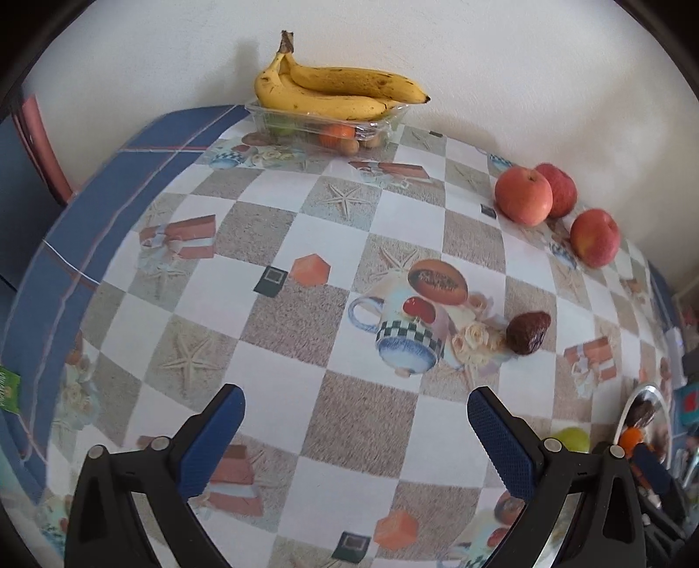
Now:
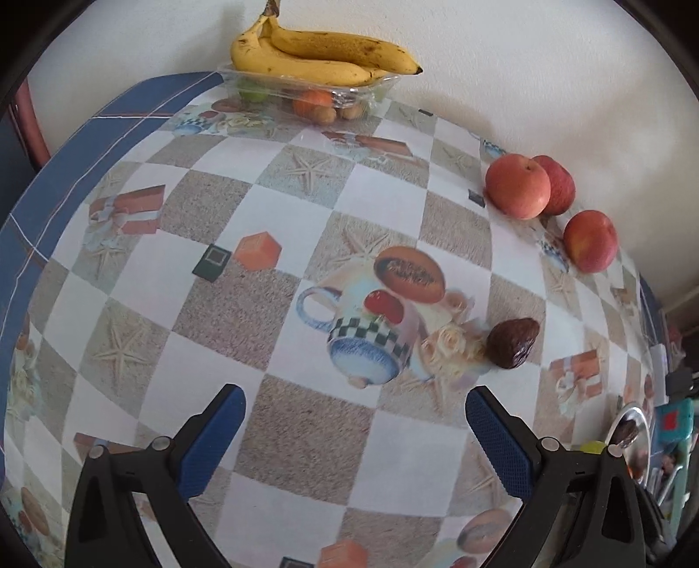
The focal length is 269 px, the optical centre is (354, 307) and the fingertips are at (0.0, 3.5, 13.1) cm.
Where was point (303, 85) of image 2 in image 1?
[327, 121]
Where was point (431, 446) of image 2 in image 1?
[466, 424]
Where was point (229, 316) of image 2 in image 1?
[291, 325]
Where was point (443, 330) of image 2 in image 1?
[469, 327]
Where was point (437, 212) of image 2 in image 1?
[455, 227]
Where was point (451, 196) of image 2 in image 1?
[466, 212]
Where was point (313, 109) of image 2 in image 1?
[339, 141]
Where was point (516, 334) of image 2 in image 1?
[529, 325]
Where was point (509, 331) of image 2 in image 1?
[523, 323]
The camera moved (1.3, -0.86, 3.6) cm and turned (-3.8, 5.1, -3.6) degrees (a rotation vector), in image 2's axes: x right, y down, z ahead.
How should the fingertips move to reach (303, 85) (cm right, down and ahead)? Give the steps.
In image 1: (327, 121)
Lens distortion: too large to triangulate
Estimated depth: about 18.4 cm
Right of the camera: about -4.7 cm
Down from the camera: about -20.7 cm
From the fingertips = (right, down, depth) - fingertips = (-4.7, -20.7, 18.4) - (0.0, 3.5, 13.1) = (-4.7, -24.2, 5.3) cm
Is that point where the fingertips would close? no
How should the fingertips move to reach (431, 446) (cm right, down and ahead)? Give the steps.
In image 1: (466, 424)
Lens distortion: significant, but it mostly cancels in the depth
Without the rotation = (466, 424) rotated by (3.8, -5.1, 3.6) degrees = (430, 406)
Disparity in y = 406 - 446 = -40 px
Pixels from centre = 406 - 307 = 99 px
Depth = (focal length * move down - pixels from centre * move ahead) / disparity = (269 * (-0.86) - 99 * 3.6) / (-40) = (-231.34 - 356.4) / (-40) = -587.74 / (-40) = 14.7 cm
Right of the camera: about 4.8 cm
Down from the camera: about 8.7 cm
From the fingertips = (right, down, depth) - fingertips = (4.8, 8.7, 14.7) - (0.0, 3.5, 13.1) = (4.8, 5.2, 1.6) cm
Is that point where the fingertips would close? no
